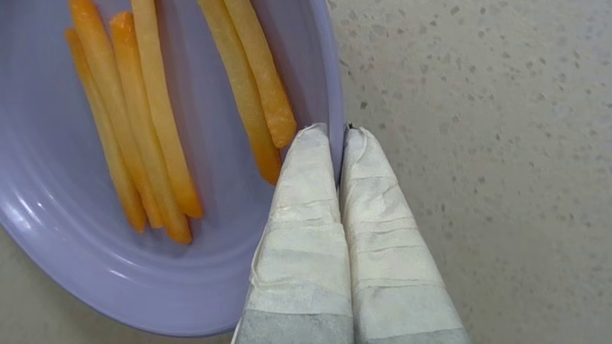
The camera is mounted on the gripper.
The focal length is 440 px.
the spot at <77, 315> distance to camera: 0.267 m
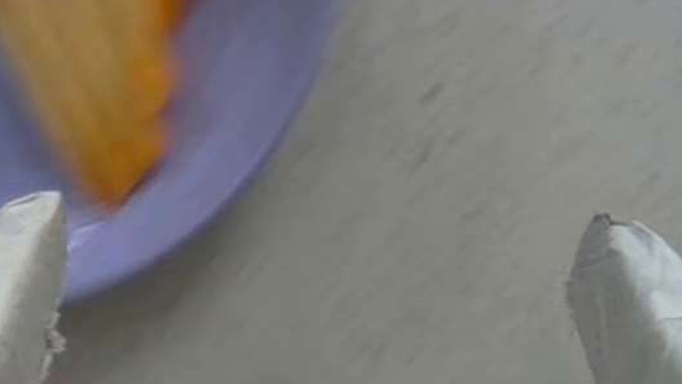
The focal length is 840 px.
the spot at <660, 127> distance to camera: 0.230 m
